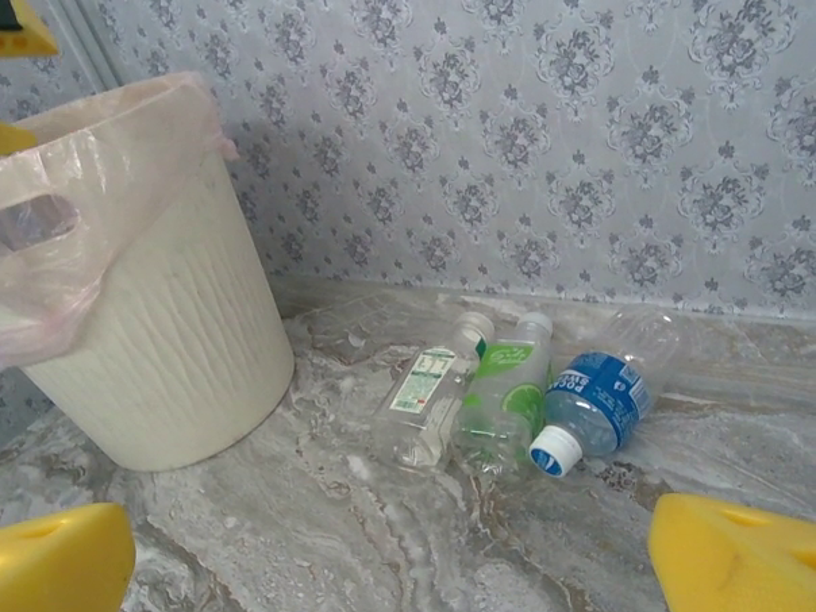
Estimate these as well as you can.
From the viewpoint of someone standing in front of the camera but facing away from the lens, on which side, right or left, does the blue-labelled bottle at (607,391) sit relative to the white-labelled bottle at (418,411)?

Right.

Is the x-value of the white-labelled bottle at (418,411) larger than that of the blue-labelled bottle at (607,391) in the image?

No.

